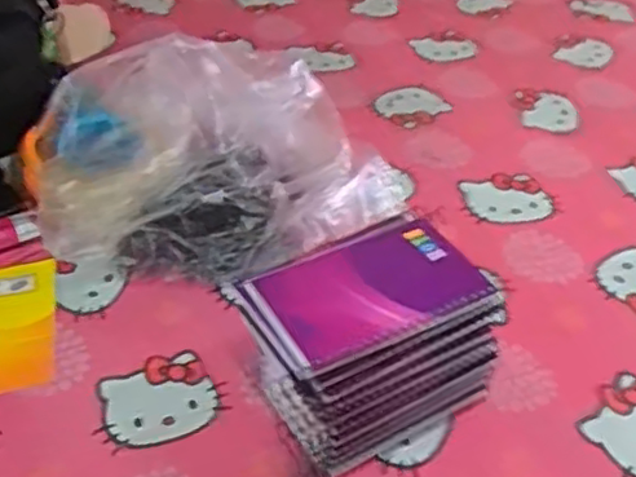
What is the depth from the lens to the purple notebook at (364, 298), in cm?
48.4
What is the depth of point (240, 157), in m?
0.661
